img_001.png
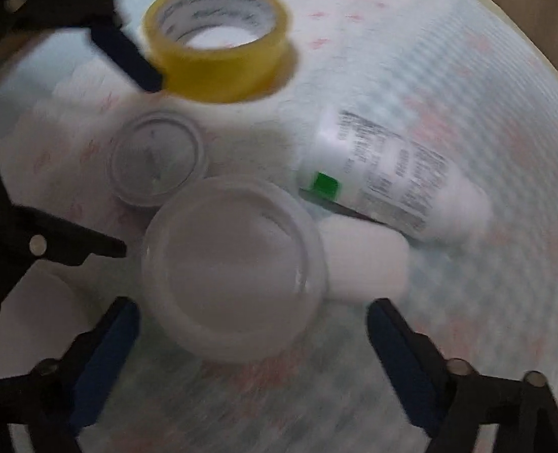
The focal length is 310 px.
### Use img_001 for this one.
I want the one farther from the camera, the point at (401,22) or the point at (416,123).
The point at (401,22).

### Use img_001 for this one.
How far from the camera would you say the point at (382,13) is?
23.0 centimeters.

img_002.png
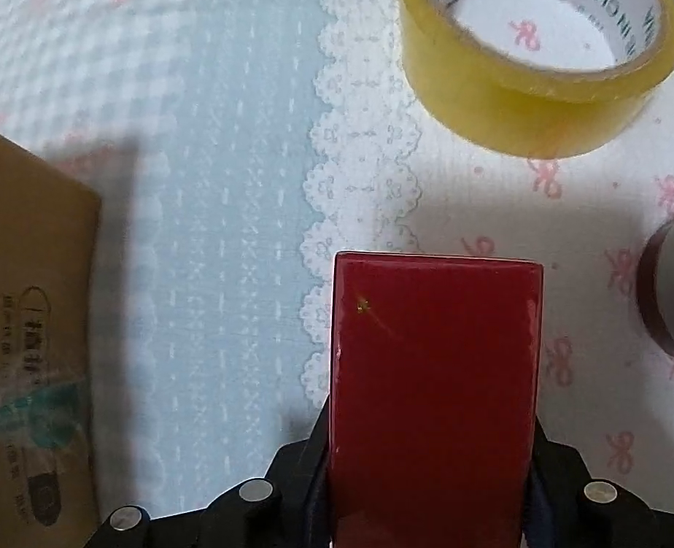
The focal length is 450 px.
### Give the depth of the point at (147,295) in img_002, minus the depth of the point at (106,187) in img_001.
-2.2 centimeters.

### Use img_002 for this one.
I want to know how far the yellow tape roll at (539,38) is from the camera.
12.0 centimeters.

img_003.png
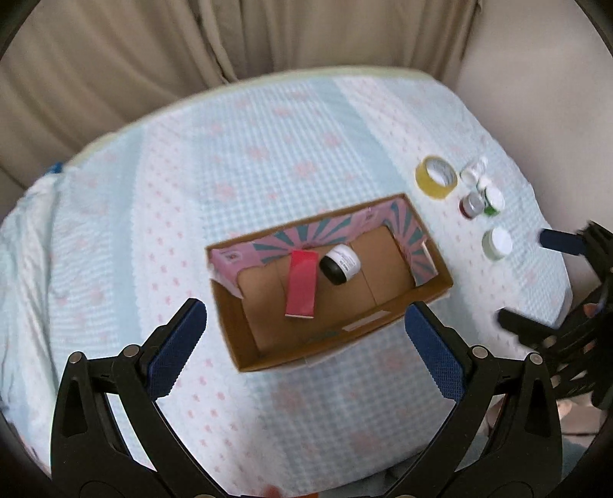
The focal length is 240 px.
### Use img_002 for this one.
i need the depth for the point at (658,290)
9.6 centimeters.

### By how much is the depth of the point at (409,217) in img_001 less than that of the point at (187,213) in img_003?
25.9 centimeters.

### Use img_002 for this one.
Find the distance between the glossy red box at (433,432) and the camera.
8.2 centimeters.

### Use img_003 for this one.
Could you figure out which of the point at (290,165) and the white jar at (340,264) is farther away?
The point at (290,165).

